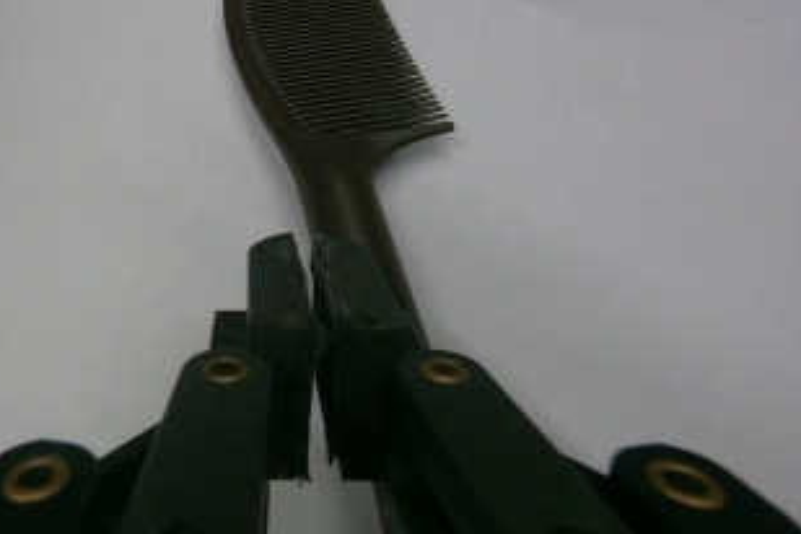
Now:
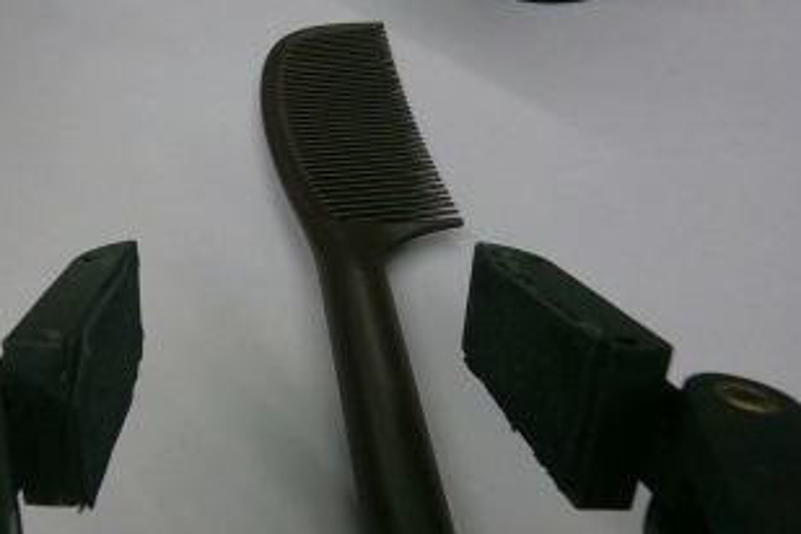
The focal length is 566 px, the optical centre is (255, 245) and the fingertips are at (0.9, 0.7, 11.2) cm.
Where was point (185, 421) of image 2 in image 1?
[164, 363]
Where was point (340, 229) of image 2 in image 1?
[320, 143]
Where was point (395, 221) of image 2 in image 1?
[379, 131]
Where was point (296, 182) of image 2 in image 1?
[269, 100]
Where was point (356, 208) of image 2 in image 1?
[335, 120]
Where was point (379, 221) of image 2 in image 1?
[362, 132]
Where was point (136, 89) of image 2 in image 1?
[89, 19]
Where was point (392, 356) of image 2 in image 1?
[386, 270]
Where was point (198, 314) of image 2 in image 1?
[171, 250]
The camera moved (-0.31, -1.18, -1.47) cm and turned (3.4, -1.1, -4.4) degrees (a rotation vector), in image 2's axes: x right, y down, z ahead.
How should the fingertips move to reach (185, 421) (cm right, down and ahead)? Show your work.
Match in image 1: (164, 363)
Lens distortion: small
Without the rotation = (164, 363) rotated by (-3.4, 1.1, 4.4) degrees = (164, 391)
Shift in y = 391 − 421 = -30 px
Pixels from centre = 391 − 245 = 146 px
Depth = (focal length × move down − pixels from centre × move ahead) / shift = (566 × (-1.18) − 146 × (-1.47)) / (-30) = (-667.88 − (-214.62)) / (-30) = -453.26 / (-30) = 15.1 cm
Right of the camera = (x − centre x) × depth / focal length = (185 − 255) × 15.1 / 566 = -1.9 cm
Down from the camera = (y − centre y) × depth / focal length = (421 − 245) × 15.1 / 566 = 4.7 cm
Offset = (right, down, depth) − fingertips = (-1.9, 4.7, 15.1) − (0.9, 0.7, 11.2) = (-2.8, 4.0, 3.9) cm
Between the fingers? no
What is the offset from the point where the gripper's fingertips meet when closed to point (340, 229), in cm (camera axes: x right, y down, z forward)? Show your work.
Match in image 1: (320, 143)
Lens distortion: small
Without the rotation = (320, 143) rotated by (-3.4, 1.1, 4.4) degrees = (337, 183)
Shift in y = 183 − 229 = -46 px
Pixels from centre = 183 − 245 = -62 px
Depth = (focal length × move down − pixels from centre × move ahead) / shift = (566 × (-1.18) − (-62) × (-1.47)) / (-46) = (-667.88 − 91.14) / (-46) = -759.02 / (-46) = 16.5 cm
Right of the camera = (x − centre x) × depth / focal length = (340 − 255) × 16.5 / 566 = 2.5 cm
Down from the camera = (y − centre y) × depth / focal length = (229 − 245) × 16.5 / 566 = -0.5 cm
Offset = (right, down, depth) − fingertips = (2.5, -0.5, 16.5) − (0.9, 0.7, 11.2) = (1.6, -1.2, 5.3) cm
Between the fingers? no
